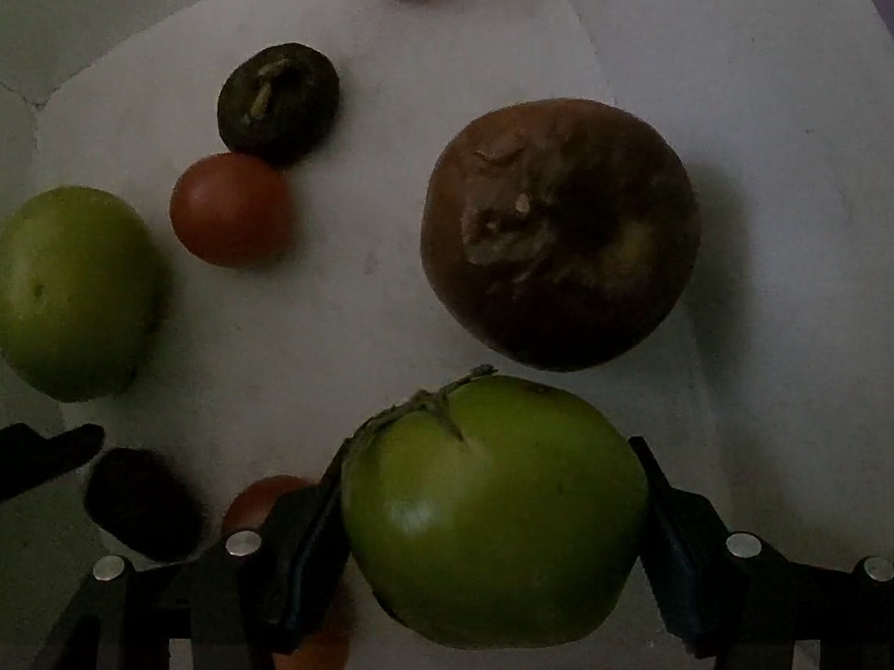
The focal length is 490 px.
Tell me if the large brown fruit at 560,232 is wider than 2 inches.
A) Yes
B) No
A) Yes

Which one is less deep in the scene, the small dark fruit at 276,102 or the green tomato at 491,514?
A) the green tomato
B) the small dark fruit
A) the green tomato

